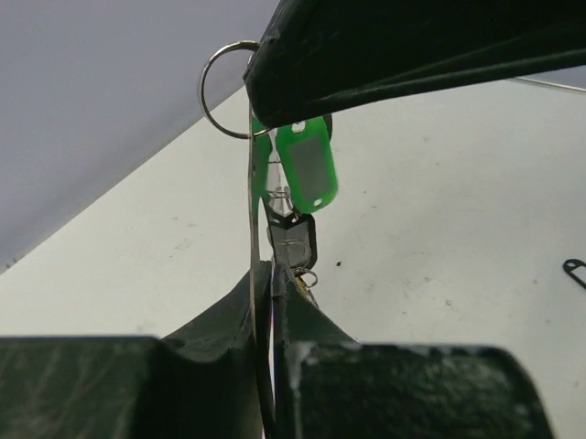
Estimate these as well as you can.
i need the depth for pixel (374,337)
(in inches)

15.6 inches.

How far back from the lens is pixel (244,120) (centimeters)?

69.8 centimeters.

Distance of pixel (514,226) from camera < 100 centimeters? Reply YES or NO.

YES.

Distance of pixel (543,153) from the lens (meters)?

0.516 meters.

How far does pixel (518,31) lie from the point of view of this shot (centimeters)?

8.2 centimeters.

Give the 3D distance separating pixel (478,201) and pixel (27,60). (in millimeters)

615 millimeters.

